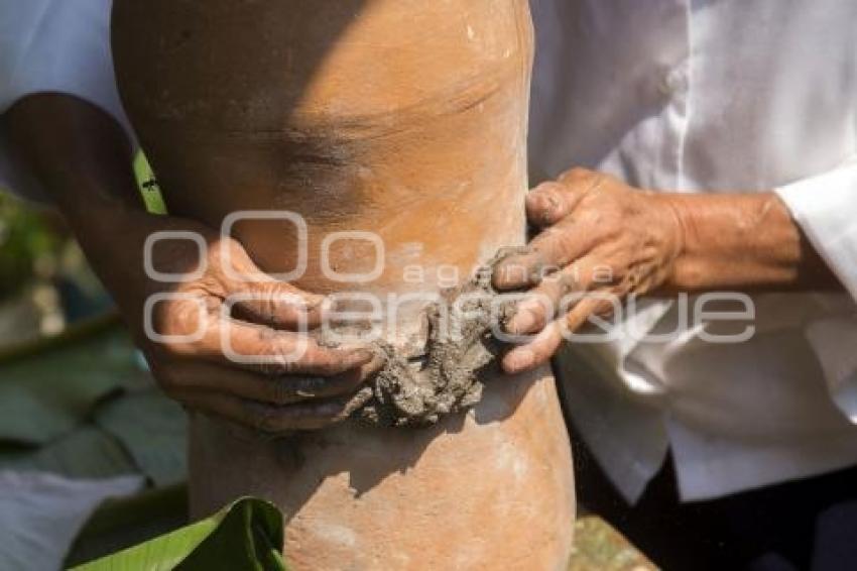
How far into the scene is the lump of wet clay at (440, 360), counting from the camera? No need to be exact. The photo places the lump of wet clay at (440, 360) at a depth of 1.5 meters.
